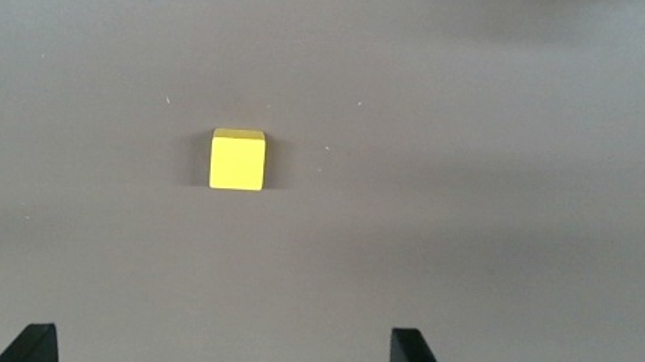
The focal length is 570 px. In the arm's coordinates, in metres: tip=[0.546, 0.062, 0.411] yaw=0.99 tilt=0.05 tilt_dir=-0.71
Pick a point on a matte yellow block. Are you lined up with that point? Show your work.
Matte yellow block: at (239, 149)
Going straight down, the gripper lands at: (254, 133)
Gap right in the image ≈ -0.014 m
Gap up in the image ≈ -0.012 m
Image right, in the arm's axes = (cos(yaw), sin(yaw)) = (cos(0.99), sin(0.99)) = (0.549, 0.836)
Image up, in the arm's axes = (-sin(yaw), cos(yaw)) = (-0.836, 0.549)
Move = gap right × image right + gap up × image up = -0.014 × (0.549, 0.836) + (-0.012) × (-0.836, 0.549) = (0.002, -0.018) m
Goal = tip + move = (0.546, 0.062) + (0.002, -0.018) = (0.548, 0.044) m
Length of the move = √(0.002² + (-0.018)²) = 0.018 m
Lined up (within 0.02 m)? 0.018 < 0.02, so yes
